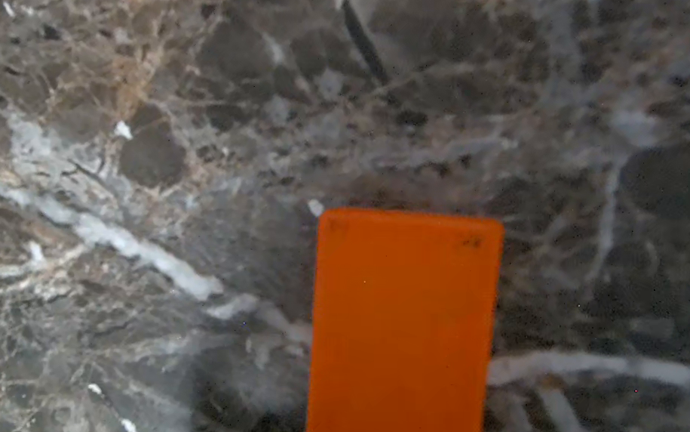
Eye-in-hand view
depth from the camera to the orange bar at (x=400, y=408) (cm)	9
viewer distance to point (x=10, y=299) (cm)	12
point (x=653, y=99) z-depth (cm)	9
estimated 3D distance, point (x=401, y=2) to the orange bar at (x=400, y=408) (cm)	7
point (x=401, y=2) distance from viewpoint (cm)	10
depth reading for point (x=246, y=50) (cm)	10
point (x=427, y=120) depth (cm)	10
